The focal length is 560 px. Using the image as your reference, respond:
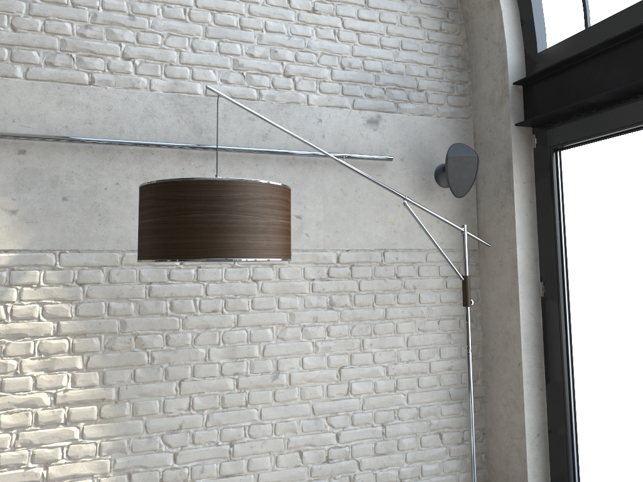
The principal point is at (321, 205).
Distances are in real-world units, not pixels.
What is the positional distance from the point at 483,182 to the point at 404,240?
0.60m

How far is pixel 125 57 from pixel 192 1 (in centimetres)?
46

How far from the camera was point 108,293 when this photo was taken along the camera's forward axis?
8.49ft

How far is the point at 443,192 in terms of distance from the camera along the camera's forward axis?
10.7 feet

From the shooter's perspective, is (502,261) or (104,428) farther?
(502,261)

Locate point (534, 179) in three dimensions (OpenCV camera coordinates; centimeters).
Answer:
(117, -14, 307)

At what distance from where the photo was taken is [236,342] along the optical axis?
2.77 meters

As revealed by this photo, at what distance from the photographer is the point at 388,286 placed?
3074mm

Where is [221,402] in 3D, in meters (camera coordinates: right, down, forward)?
(-0.49, 0.97, 2.71)

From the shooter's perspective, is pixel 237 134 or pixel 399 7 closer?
pixel 237 134

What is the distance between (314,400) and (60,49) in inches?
84.0

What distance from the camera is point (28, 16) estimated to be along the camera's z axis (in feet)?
8.52

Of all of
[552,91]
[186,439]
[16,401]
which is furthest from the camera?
[552,91]

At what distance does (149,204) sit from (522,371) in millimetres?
2129

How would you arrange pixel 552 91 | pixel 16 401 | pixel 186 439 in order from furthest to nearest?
pixel 552 91 > pixel 186 439 > pixel 16 401

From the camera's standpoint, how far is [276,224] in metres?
1.93

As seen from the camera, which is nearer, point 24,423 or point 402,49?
point 24,423

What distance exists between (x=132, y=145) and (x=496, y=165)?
6.45 ft

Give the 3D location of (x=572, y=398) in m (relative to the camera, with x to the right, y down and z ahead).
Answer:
(1.27, 0.98, 2.81)

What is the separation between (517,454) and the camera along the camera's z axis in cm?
294

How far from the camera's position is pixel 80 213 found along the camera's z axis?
258 centimetres

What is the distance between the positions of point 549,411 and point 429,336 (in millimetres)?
715

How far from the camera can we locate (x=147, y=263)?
2662 mm
